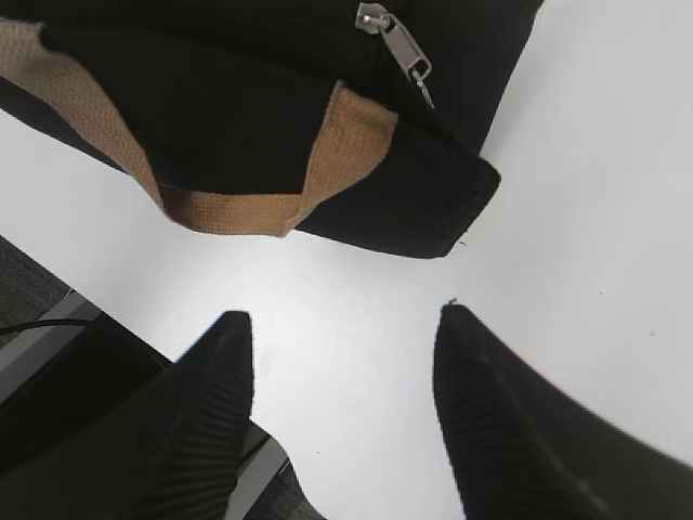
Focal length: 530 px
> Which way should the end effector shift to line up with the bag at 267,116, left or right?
left
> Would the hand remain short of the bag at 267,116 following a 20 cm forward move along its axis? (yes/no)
no
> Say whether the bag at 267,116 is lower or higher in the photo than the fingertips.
higher
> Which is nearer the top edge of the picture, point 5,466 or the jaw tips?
the jaw tips
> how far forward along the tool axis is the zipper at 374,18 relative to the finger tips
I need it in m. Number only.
0.054
